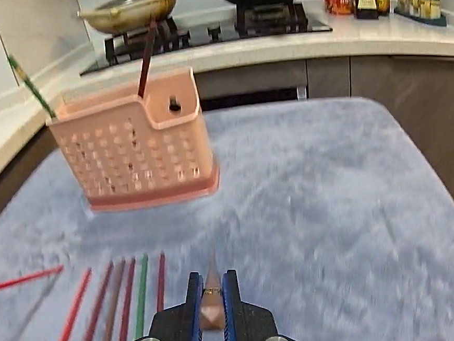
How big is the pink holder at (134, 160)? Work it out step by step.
Real span ≈ 15.7 cm
Opposite edges: (118, 88), (151, 206)
Apparent span = sqrt((151 - 118)^2 + (206 - 88)^2) = 123 px
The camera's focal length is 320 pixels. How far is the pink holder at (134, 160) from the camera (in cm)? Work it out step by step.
Depth = focal length * real span / apparent span = 320 * 15.7 / 123 = 40.8 cm
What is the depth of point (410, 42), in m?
0.649
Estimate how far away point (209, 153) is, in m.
0.389
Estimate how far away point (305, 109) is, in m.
0.529
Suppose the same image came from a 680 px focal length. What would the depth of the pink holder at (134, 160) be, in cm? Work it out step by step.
Depth = focal length * real span / apparent span = 680 * 15.7 / 123 = 86.8 cm
